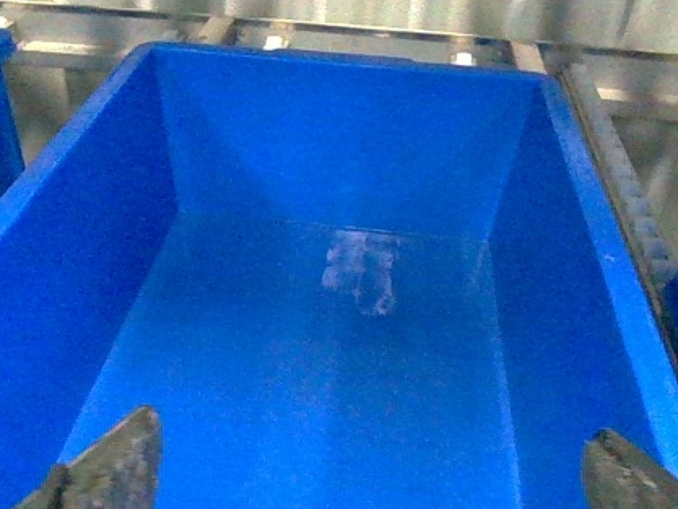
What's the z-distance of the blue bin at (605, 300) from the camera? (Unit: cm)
35 centimeters
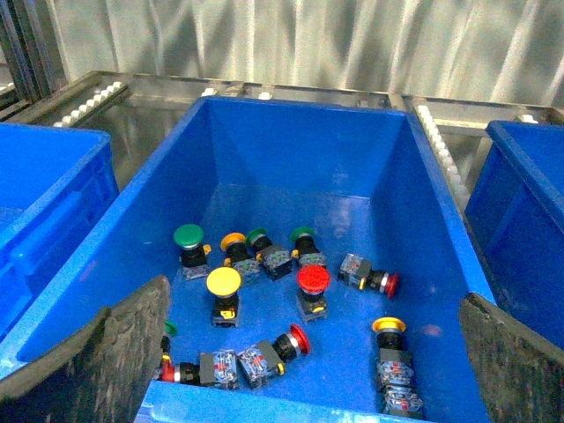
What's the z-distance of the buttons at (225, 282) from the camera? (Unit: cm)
42 centimeters
